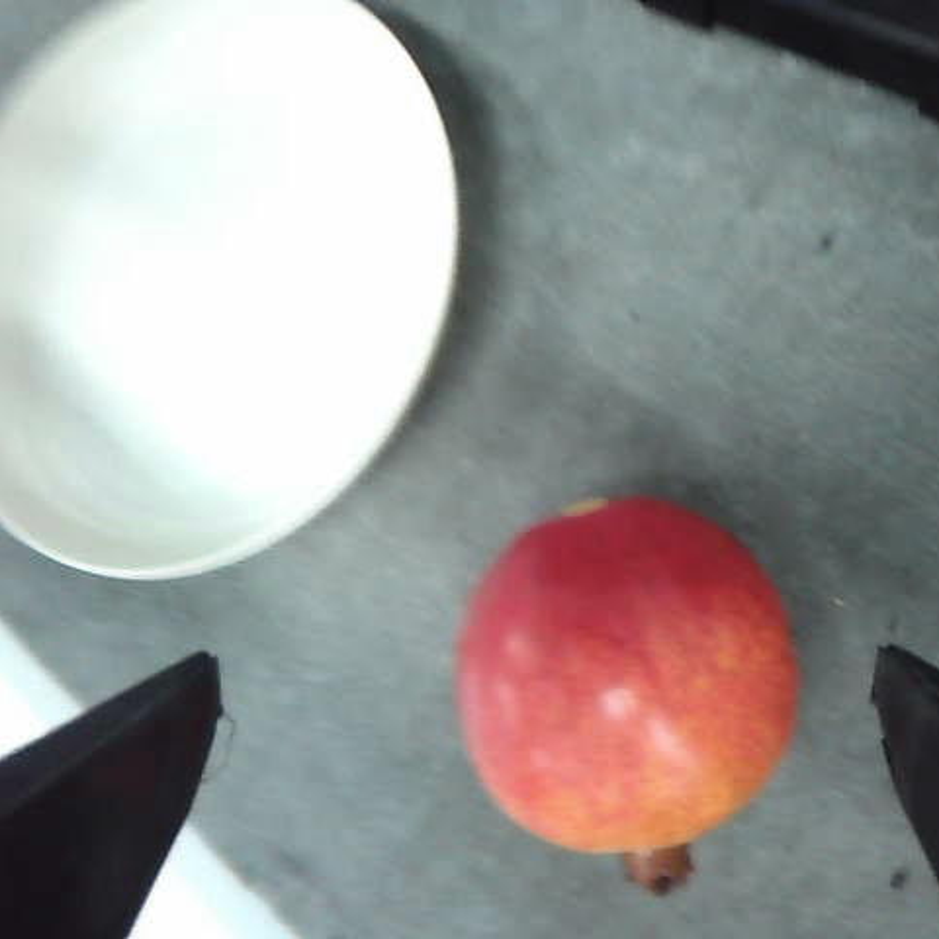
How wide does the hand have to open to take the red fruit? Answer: 7.5 centimetres
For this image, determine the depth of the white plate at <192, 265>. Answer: 30.9 centimetres
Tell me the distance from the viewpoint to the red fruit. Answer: 17.4 centimetres
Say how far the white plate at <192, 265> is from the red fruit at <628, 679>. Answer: 22.4 centimetres
